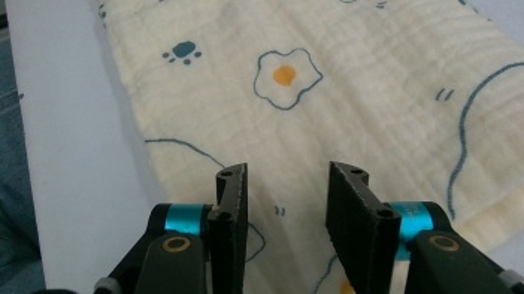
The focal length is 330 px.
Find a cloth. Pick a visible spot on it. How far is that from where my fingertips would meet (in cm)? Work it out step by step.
Where the fingertips would meet: pixel (280, 197), depth ≈ 11.2 cm
Cloth: pixel (388, 90), depth ≈ 13.1 cm
Forward = object depth - fingertip depth = 13.1 - 11.2 = 1.9 cm
Right of the fingertips ≈ 4.6 cm
Down from the fingertips ≈ -4.2 cm
Total distance = √(forward² + right² + down²) = √(1.9² + 4.6² + (-4.2)²) = 6.5 cm
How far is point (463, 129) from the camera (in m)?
0.119
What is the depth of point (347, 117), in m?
0.128
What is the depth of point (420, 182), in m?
0.113
